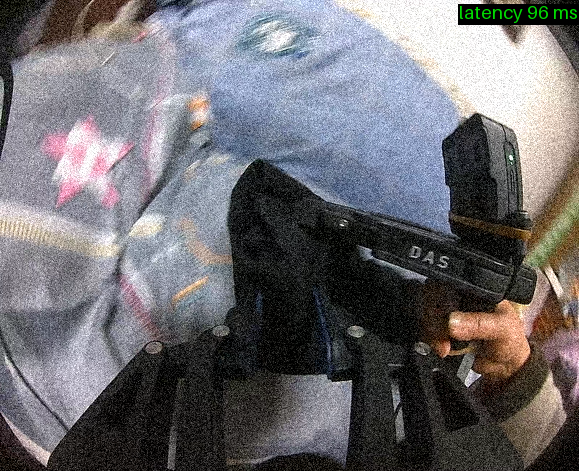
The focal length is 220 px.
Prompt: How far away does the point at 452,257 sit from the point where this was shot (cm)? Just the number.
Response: 8.4

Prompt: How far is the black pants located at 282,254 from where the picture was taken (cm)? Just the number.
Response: 12.3

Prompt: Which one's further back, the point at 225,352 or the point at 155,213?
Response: point at 155,213

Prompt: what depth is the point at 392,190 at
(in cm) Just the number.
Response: 51.0

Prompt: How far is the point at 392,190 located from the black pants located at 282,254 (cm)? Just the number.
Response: 48.9

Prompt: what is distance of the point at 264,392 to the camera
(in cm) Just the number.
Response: 15.0

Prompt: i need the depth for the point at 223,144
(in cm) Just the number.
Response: 41.4

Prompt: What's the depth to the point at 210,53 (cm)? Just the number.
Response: 30.6

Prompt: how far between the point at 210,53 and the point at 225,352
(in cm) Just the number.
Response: 48.1

